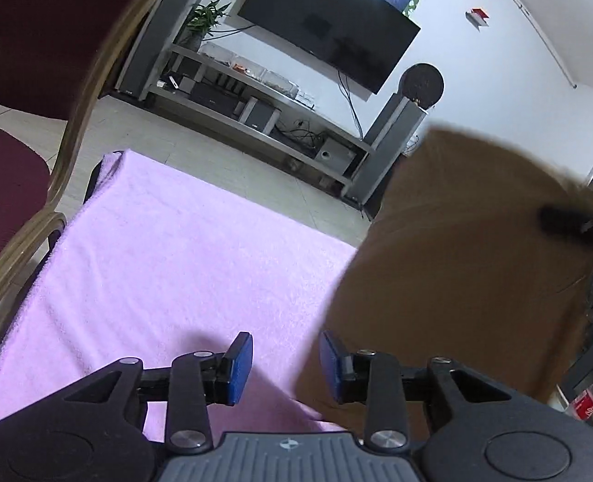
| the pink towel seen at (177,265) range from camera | 1.3 feet |
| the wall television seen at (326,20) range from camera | 6.7 feet |
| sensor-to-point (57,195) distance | 1.2 feet |
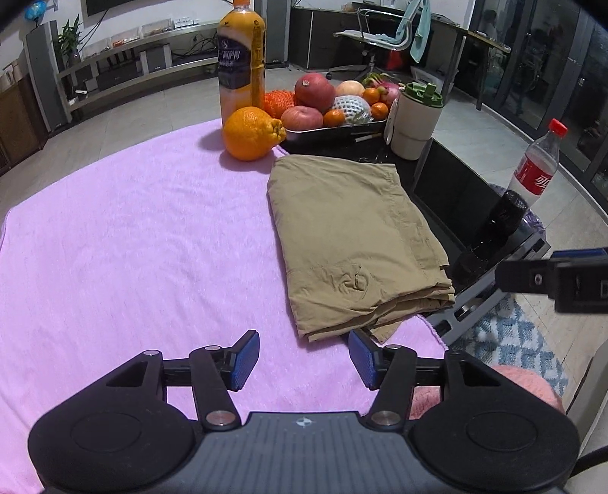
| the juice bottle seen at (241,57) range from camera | 1.2 feet |
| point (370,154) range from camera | 1.7 feet |
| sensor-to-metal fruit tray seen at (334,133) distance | 1.6 feet |
